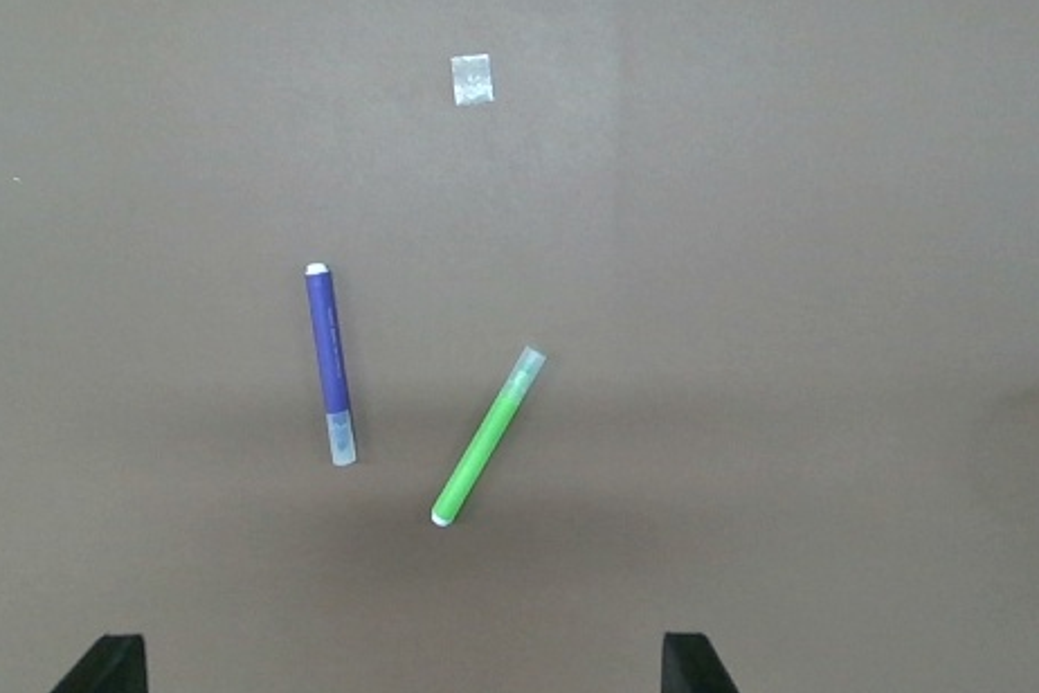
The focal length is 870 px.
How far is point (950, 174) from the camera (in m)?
0.541
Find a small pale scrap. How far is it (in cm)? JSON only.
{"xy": [471, 68], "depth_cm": 54.2}
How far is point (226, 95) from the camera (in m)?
0.549
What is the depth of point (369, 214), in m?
0.556
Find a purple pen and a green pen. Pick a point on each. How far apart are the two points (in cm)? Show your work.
Purple pen: at (315, 275), depth: about 55.5 cm
Green pen: at (491, 428), depth: about 55.7 cm
Difference across the image: about 14.8 cm
Depth difference = 55.7 - 55.5 = 0.2 cm
Straight-line distance = sqrt(difference across the image^2 + depth difference^2) = sqrt(14.8^2 + 0.2^2) = 14.8 cm
